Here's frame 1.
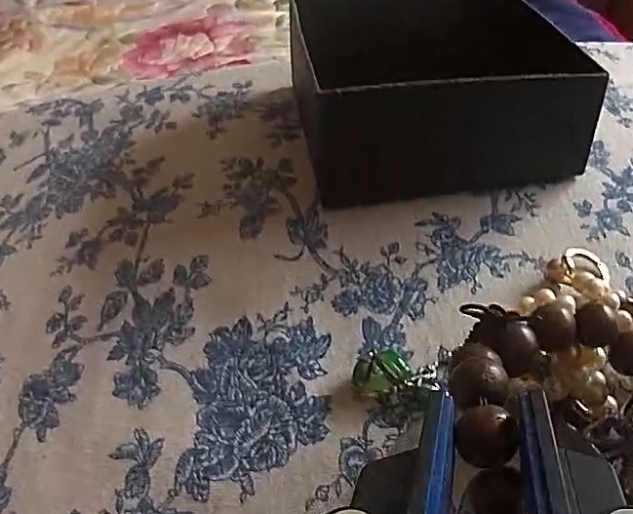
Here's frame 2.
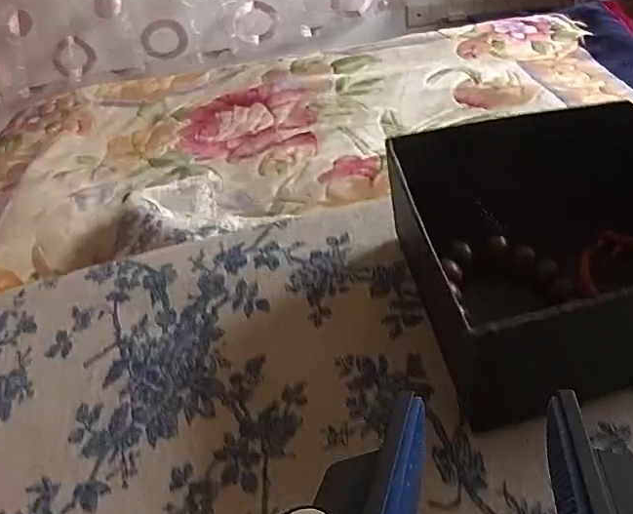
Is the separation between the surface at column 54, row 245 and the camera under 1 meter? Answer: yes
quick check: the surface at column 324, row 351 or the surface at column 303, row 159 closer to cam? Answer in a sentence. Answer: The surface at column 324, row 351 is nearer the lens.
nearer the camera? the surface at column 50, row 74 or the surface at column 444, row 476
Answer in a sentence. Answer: The surface at column 444, row 476 is nearer the lens.
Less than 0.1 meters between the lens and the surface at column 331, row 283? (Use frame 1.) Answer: no
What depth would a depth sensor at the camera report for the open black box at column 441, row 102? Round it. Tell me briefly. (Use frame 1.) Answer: About 0.23 meters from the camera.
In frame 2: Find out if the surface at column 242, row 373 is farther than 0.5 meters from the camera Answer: no
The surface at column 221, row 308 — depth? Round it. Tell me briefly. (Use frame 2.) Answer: Depth: 0.29 meters.
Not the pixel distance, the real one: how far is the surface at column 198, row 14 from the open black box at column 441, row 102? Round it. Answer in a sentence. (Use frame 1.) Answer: That's roughly 1.17 meters.
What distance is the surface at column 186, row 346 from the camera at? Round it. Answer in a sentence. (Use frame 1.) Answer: It's about 0.21 meters away.
